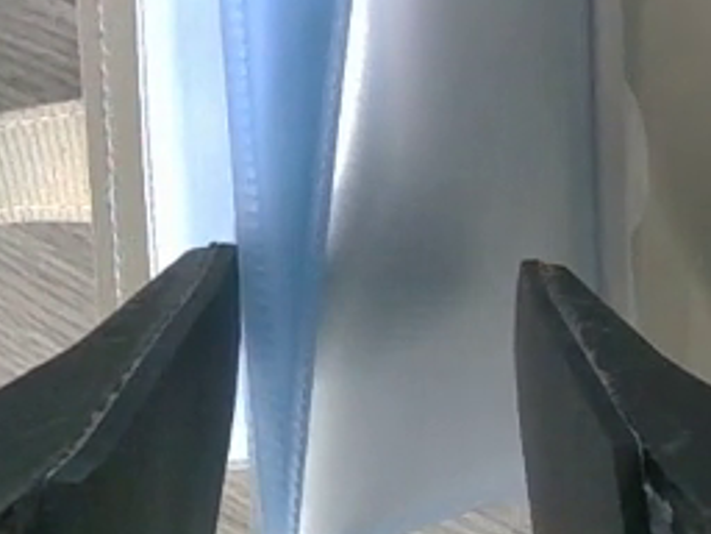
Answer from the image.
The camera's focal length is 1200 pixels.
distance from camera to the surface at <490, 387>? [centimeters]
16.1 cm
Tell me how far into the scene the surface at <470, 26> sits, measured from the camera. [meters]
0.147 m
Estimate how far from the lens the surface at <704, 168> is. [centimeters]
16.4 cm
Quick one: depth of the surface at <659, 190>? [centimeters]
16.8 cm
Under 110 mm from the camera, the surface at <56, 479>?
yes
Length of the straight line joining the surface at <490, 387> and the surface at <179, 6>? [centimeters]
6.8 cm
